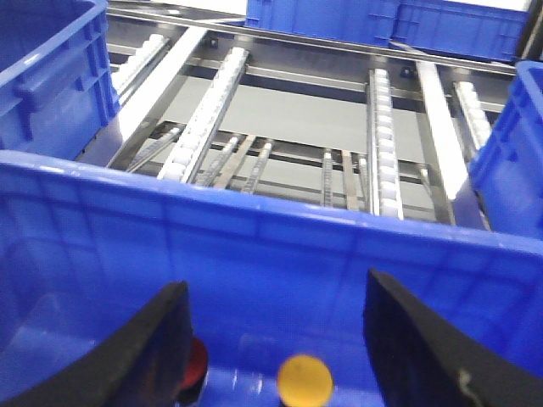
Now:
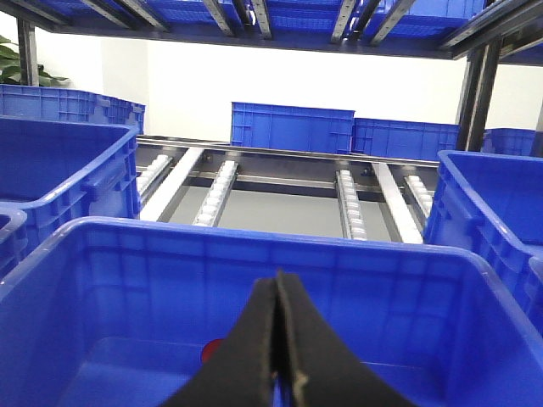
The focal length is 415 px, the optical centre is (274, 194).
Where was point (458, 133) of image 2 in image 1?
[524, 23]
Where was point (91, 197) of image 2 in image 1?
[30, 105]
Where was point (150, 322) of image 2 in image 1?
[105, 284]
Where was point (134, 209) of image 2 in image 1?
[109, 112]
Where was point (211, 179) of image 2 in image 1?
[215, 70]
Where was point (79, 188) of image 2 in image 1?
[11, 93]
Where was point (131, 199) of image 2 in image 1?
[103, 100]
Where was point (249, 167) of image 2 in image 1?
[262, 57]
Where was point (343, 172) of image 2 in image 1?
[378, 72]
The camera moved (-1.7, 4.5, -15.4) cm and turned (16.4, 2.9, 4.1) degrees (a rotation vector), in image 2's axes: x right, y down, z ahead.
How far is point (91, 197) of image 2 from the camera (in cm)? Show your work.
In image 1: (30, 105)
Lens distortion: small
With the camera's turn undone = (30, 105) rotated by (-16.4, -2.9, -4.1) degrees = (3, 243)
Parallax in x = 3 − 91 = -88 px
Pixels from centre = 3 − 274 = -271 px
Depth = (focal length × move right − pixels from centre × move ahead) ÷ parallax = (415 × (-1.7) − (-271) × (-15.4)) ÷ (-88) = (-705.5 − 4173.4) ÷ (-88) = -4878.9 ÷ (-88) = 55.4 cm
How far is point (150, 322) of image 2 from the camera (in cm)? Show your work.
In image 1: (105, 284)
Lens distortion: small
With the camera's turn undone = (105, 284) rotated by (-16.4, -2.9, -4.1) degrees = (70, 440)
Parallax in y = 440 − 322 = 118 px
Pixels from centre = 440 − 194 = 246 px
Depth = (focal length × move down − pixels from centre × move ahead) ÷ parallax = (415 × 4.5 − 246 × (-15.4)) ÷ 118 = (1867.5 − (-3788.4)) ÷ 118 = 5655.9 ÷ 118 = 47.9 cm
